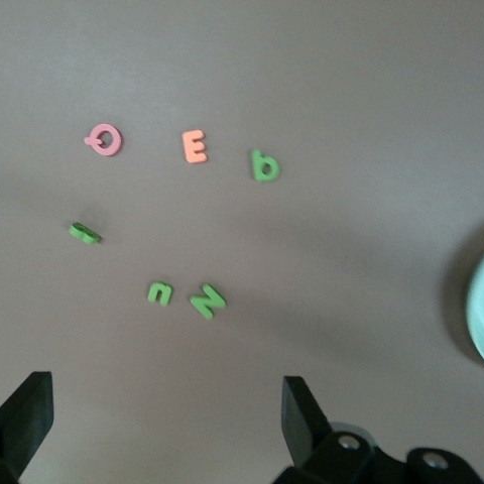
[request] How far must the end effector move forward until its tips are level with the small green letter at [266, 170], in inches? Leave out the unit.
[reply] 10.2
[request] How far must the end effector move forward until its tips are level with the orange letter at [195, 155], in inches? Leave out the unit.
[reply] 10.0
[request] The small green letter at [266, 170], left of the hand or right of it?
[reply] right
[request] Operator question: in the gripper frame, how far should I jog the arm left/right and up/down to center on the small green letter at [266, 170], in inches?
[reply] 3.5 right, 4.7 up
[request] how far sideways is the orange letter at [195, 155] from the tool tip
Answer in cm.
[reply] 1.2 right
